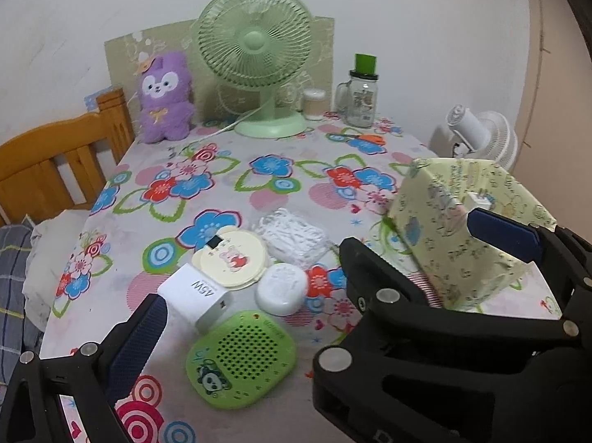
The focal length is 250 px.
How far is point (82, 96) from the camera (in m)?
0.494
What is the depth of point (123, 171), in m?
0.454
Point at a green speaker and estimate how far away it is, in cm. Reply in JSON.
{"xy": [242, 354], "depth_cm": 19.2}
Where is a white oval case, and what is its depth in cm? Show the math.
Location: (281, 288)
Edges: (258, 281), (305, 297)
Span in the image = sqrt((305 - 258)**2 + (297 - 281)**2) = 50 px
Actual span ~ 4.6 cm
Depth = focal length * actual span / span in the image = 250 * 4.6 / 50 = 23.0 cm
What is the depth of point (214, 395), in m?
0.165
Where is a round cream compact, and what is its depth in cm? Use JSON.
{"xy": [230, 259], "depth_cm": 26.5}
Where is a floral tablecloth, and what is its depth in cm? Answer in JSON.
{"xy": [222, 185], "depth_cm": 38.9}
